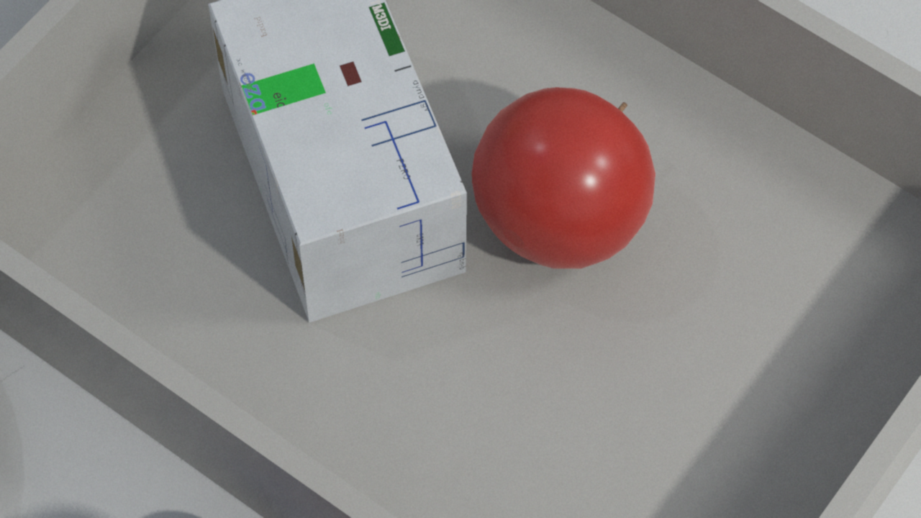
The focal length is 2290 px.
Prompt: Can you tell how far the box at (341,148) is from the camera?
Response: 94 cm

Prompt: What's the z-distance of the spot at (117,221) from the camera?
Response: 101 cm

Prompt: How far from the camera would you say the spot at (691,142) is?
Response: 103 cm

